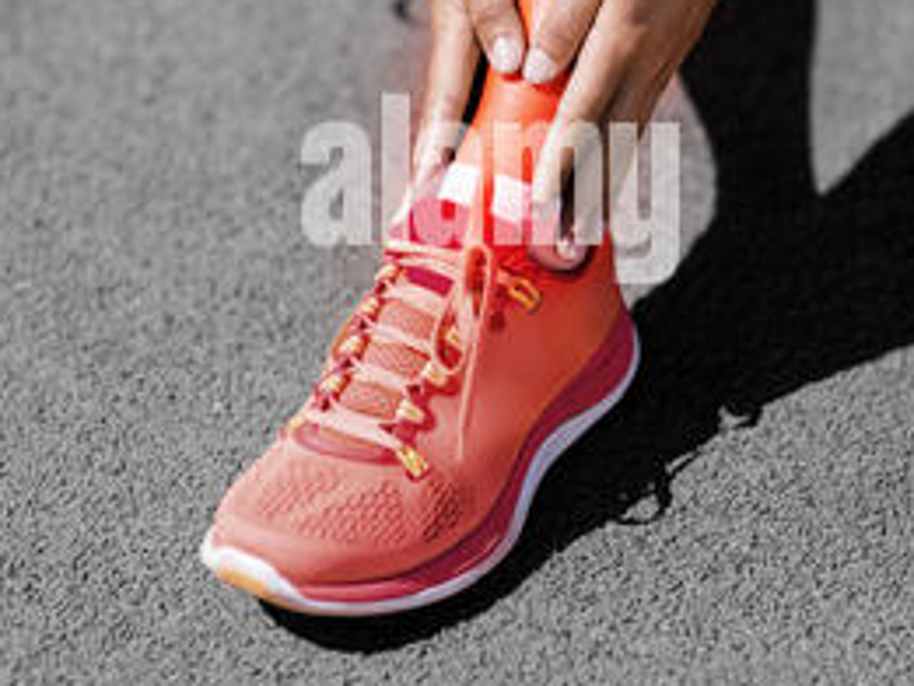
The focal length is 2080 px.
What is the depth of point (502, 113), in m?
0.94
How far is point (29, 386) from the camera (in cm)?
102.4
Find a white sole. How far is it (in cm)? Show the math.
Position in the image: (435, 593)
Opposite edges: (264, 600), (632, 383)
Apparent size = √((632 − 264)² + (600 − 383)²) = 427 px
Real size ≈ 18.5 cm
Depth = focal length × real size / apparent size = 2080 × 18.5 / 427 = 90.1 cm
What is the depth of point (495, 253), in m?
0.94
